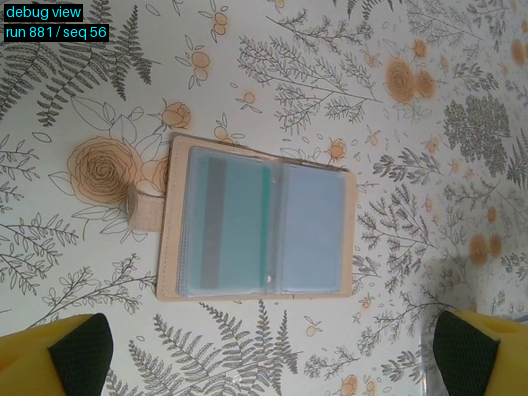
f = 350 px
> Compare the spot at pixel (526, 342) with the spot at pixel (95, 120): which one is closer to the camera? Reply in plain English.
When the spot at pixel (526, 342) and the spot at pixel (95, 120) are compared by distance to the camera, the closer is the spot at pixel (526, 342).
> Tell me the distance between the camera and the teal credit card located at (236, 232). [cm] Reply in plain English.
The teal credit card located at (236, 232) appears at a camera distance of 23.8 cm.
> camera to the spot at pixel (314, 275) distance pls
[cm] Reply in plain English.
The spot at pixel (314, 275) is at a depth of 26.8 cm.
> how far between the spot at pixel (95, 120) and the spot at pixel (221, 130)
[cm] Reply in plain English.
The 3D distance between the spot at pixel (95, 120) and the spot at pixel (221, 130) comes to 8.0 cm.
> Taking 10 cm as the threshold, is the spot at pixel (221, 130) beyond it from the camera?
Yep.
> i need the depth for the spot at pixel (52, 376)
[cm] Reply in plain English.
The spot at pixel (52, 376) appears at a camera distance of 7.0 cm.
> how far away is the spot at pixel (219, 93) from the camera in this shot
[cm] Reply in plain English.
Along the camera's viewing axis, the spot at pixel (219, 93) is 24.6 cm out.
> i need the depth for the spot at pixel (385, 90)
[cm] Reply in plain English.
The spot at pixel (385, 90) lies at roughly 33.8 cm from the camera.
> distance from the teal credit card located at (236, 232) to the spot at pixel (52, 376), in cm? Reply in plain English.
Measured point to point, the teal credit card located at (236, 232) and the spot at pixel (52, 376) are 17.0 cm apart.
